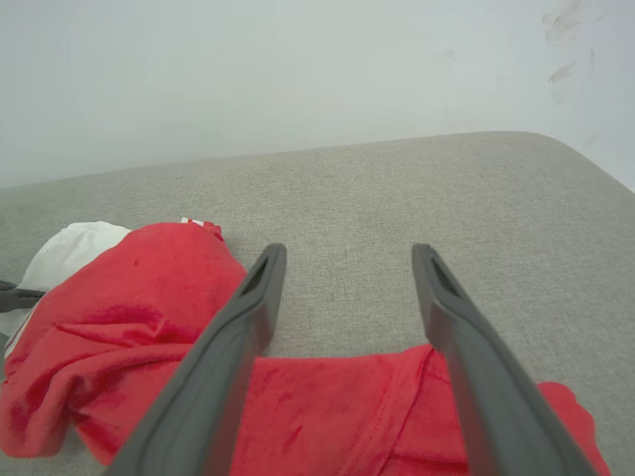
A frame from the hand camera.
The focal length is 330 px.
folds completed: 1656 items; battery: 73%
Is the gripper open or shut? The gripper is open, with its two fingers apart.
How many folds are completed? 1656 items
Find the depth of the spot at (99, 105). That's 22.6 inches.
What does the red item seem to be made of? It seems to be made of soft fabric.
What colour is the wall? Pale greyish white
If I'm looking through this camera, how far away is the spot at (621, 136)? It's about 23.3 inches away.
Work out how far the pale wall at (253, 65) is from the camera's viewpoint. It's 20.8 inches away.
